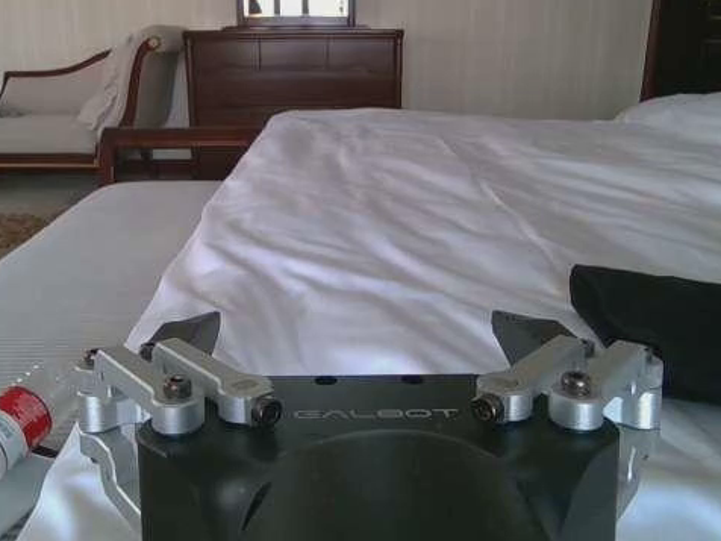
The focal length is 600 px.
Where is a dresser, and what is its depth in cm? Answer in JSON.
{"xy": [250, 73], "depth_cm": 319.7}
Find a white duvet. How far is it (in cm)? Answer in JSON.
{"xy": [364, 238], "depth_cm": 69.8}
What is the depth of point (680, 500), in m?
0.317
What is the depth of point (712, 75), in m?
3.489
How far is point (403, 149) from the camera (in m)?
1.175
